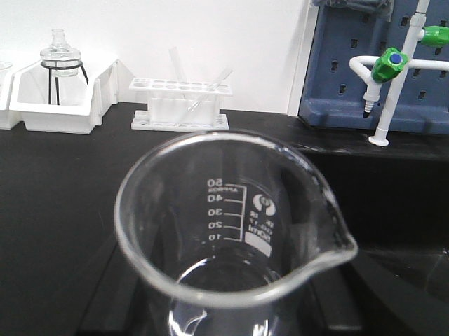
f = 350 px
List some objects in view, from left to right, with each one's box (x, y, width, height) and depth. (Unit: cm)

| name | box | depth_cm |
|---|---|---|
| white plastic tray | [10, 54, 108, 80] | 68.2 |
| clear glass bottle | [40, 29, 41, 48] | 69.7 |
| white pipette rack | [129, 78, 103, 54] | 77.5 |
| white pipette | [187, 68, 45, 44] | 75.8 |
| blue pegboard | [299, 0, 150, 134] | 88.5 |
| white lab faucet | [349, 0, 100, 146] | 68.8 |

